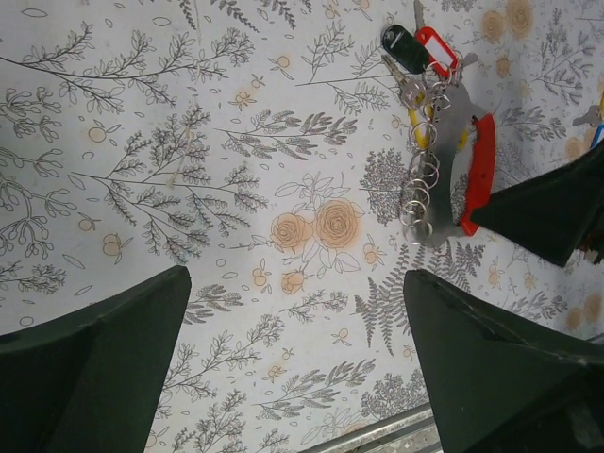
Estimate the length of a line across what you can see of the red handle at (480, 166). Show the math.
True size ≈ 11.6 cm
Edge pixels: (473, 234), (487, 114)
Size in pixels = sqrt((487 - 473)^2 + (234 - 114)^2) = 121 px
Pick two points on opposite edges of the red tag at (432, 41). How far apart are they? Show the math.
True size ≈ 4.3 cm
Edge pixels: (423, 27), (449, 68)
Size in pixels = sqrt((449 - 423)^2 + (68 - 27)^2) = 49 px
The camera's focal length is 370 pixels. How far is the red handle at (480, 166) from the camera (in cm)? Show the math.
Distance from the camera = focal length * true size / size in pixels = 370 * 11.6 / 121 = 35.5 cm
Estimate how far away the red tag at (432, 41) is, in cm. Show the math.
Distance from the camera = focal length * true size / size in pixels = 370 * 4.3 / 49 = 32.5 cm
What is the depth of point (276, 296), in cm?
27.6
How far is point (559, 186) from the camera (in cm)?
26.0
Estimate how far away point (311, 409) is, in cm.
29.7
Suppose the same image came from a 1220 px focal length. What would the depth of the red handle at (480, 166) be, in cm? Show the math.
Distance from the camera = focal length * true size / size in pixels = 1220 * 11.6 / 121 = 117.0 cm
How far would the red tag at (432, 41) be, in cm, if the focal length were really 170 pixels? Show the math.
Distance from the camera = focal length * true size / size in pixels = 170 * 4.3 / 49 = 14.9 cm
